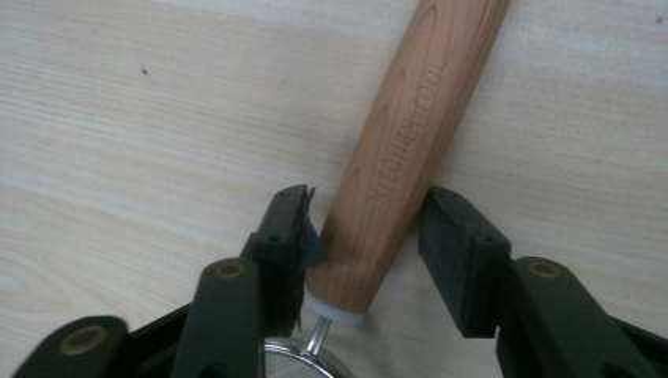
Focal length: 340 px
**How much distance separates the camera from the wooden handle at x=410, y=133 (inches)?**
3.8

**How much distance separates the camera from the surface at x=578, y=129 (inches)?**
4.1

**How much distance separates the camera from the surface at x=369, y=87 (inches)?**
4.4

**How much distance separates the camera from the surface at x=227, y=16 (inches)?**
4.5

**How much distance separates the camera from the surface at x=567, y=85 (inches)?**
4.0

